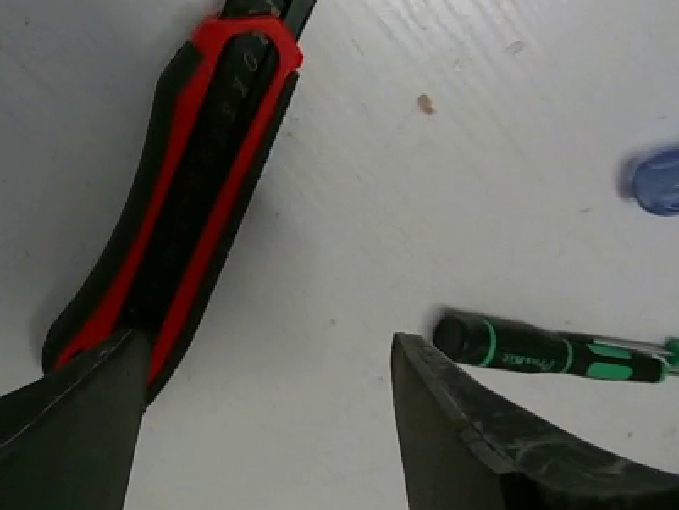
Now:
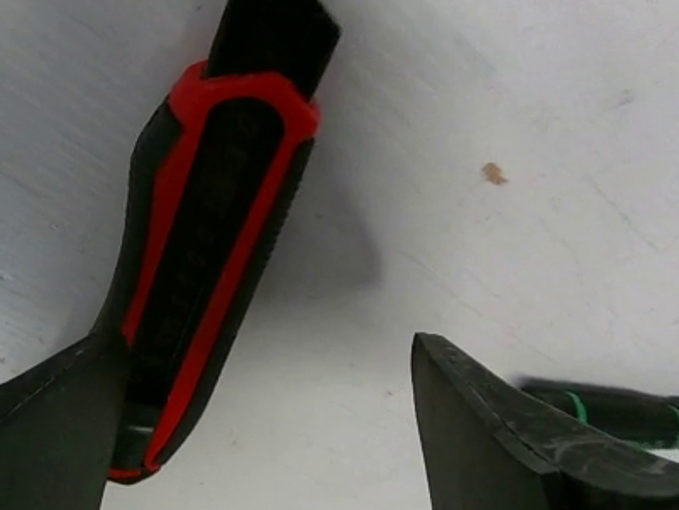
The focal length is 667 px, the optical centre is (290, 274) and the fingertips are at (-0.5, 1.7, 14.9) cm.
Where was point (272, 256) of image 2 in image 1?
[259, 180]
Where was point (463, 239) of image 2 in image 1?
[400, 163]
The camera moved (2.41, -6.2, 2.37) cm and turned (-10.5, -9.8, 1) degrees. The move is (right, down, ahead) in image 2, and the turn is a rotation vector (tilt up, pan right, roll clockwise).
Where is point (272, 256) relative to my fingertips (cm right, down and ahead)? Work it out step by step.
In image 1: (259, 180)
Lens distortion: small
With the camera's turn undone = (259, 180) rotated by (10.5, 9.8, -1) degrees = (372, 49)
Shift in y = 49 - 256 = -207 px
Pixels from centre = 49 - 274 = -225 px
Depth = (focal length * move down - pixels from centre * move ahead) / shift = (667 * (-6.2) - (-225) * 2.37) / (-207) = (-4135.4 - (-533.25)) / (-207) = -3602.15 / (-207) = 17.4 cm
Right of the camera = (x - centre x) * depth / focal length = (272 - 290) * 17.4 / 667 = -0.5 cm
Down from the camera = (y - centre y) * depth / focal length = (256 - 274) * 17.4 / 667 = -0.5 cm
From the fingertips = (right, down, depth) - fingertips = (-0.5, -0.5, 17.4) - (-0.5, 1.7, 14.9) = (0.0, -2.2, 2.5) cm
Between the fingers? no
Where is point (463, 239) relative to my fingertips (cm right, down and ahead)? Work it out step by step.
In image 1: (400, 163)
Lens distortion: small
With the camera's turn undone = (400, 163) rotated by (10.5, 9.8, -1) degrees = (528, 20)
Shift in y = 20 - 239 = -219 px
Pixels from centre = 20 - 274 = -254 px
Depth = (focal length * move down - pixels from centre * move ahead) / shift = (667 * (-6.2) - (-254) * 2.37) / (-219) = (-4135.4 - (-601.98)) / (-219) = -3533.42 / (-219) = 16.1 cm
Right of the camera = (x - centre x) * depth / focal length = (463 - 290) * 16.1 / 667 = 4.2 cm
Down from the camera = (y - centre y) * depth / focal length = (239 - 274) * 16.1 / 667 = -0.8 cm
From the fingertips = (right, down, depth) - fingertips = (4.2, -0.8, 16.1) - (-0.5, 1.7, 14.9) = (4.7, -2.5, 1.2) cm
Between the fingers? no
